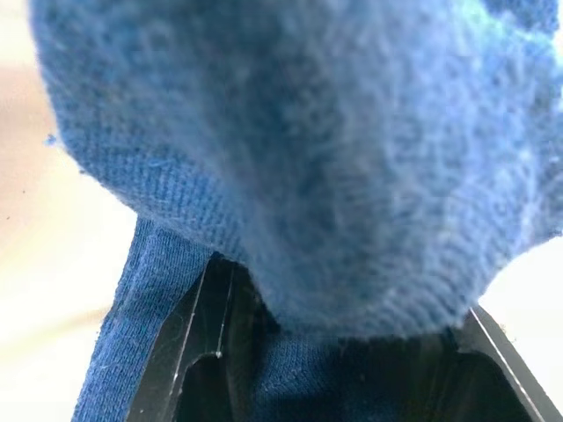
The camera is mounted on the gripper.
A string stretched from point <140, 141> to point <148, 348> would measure 4.9 cm.
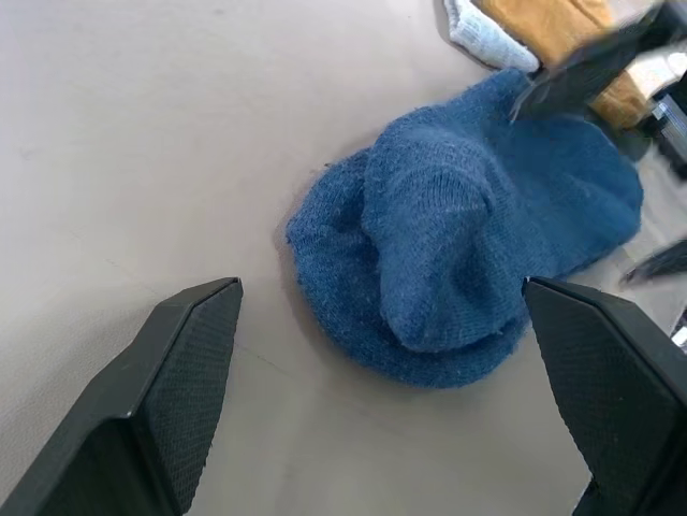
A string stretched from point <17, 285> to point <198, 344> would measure 4.3 cm.
